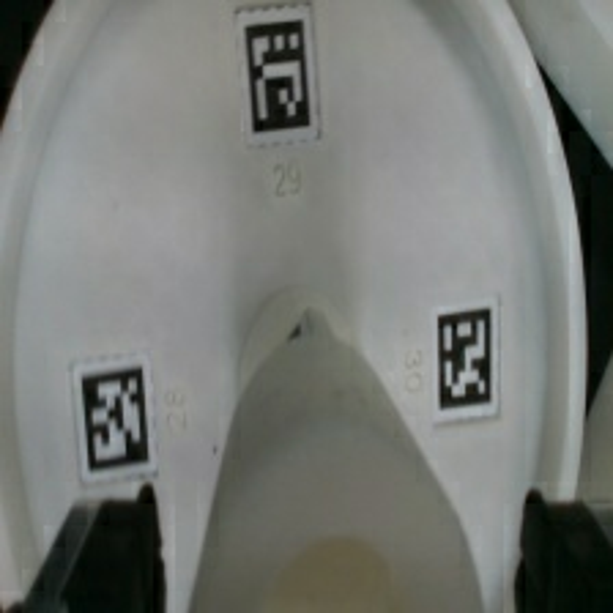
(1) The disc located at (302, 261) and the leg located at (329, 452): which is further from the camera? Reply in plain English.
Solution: As for the disc located at (302, 261) and the leg located at (329, 452), the farther away is the disc.
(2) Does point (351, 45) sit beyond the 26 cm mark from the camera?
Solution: no
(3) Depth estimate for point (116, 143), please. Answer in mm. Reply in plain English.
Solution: Along the camera's viewing axis, point (116, 143) is 142 mm out.
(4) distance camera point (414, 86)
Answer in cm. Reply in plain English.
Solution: Point (414, 86) has a depth from the camera of 15.3 cm.
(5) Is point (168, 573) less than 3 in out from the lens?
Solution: no
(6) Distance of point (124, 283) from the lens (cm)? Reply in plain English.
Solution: In this image, the depth of point (124, 283) is roughly 14.6 cm.
